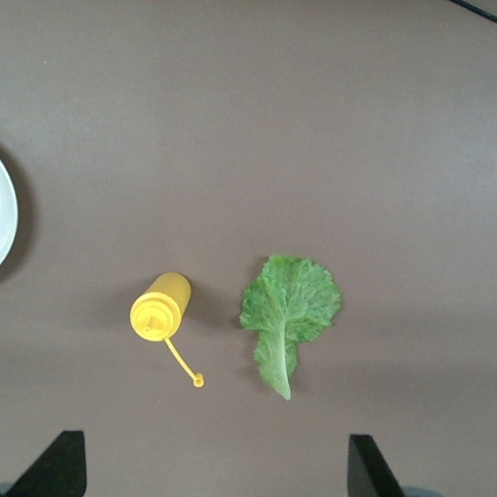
**Hauling the green lettuce leaf over to the yellow squeeze bottle at pixel (158,310), which side of the green lettuce leaf is the leading side, right or left?**
left

**With pixel x growing to the right, is the green lettuce leaf's x-coordinate smaller or larger than the gripper's in the camera image?**
larger

